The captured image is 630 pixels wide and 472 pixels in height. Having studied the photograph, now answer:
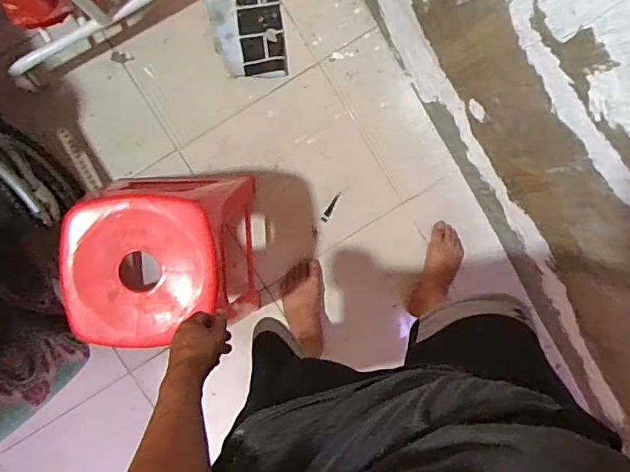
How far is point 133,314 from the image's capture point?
822 mm

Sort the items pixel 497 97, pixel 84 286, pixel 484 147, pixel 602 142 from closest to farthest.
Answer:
pixel 602 142
pixel 84 286
pixel 497 97
pixel 484 147

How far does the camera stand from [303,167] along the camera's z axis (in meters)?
1.304

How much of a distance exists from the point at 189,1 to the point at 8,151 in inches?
20.74

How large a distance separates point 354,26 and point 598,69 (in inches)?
28.77

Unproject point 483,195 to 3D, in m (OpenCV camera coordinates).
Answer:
(0.407, -0.098, 1.268)

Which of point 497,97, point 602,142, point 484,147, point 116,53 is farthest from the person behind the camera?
point 116,53

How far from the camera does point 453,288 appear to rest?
4.279 feet

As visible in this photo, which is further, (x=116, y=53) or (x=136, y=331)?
(x=116, y=53)

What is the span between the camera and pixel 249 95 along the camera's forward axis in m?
1.270

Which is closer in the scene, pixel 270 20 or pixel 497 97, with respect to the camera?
pixel 497 97

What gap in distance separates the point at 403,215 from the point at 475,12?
585mm

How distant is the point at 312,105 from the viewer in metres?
1.285

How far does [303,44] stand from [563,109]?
27.50 inches

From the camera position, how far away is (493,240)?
130.5 cm

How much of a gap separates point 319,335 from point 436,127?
0.586m

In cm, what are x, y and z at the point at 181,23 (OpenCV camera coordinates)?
(-31.6, -50.4, 122.4)

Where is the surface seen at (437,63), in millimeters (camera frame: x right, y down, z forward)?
(253, -358, 1083)

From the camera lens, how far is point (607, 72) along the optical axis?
63.2 cm

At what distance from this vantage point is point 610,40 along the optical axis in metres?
0.599

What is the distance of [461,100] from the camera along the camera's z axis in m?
1.064

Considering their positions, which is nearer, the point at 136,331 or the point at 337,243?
the point at 136,331

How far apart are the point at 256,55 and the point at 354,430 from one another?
41.01 inches
